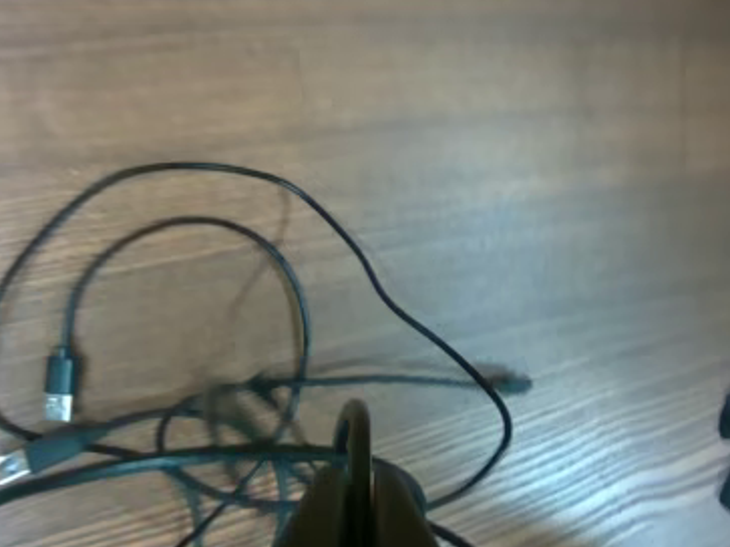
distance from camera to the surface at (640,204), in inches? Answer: 18.7
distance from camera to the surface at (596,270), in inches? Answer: 18.1
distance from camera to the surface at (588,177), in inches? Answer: 17.7
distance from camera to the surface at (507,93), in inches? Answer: 16.3
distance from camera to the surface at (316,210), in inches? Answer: 14.2
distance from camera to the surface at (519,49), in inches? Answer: 16.4
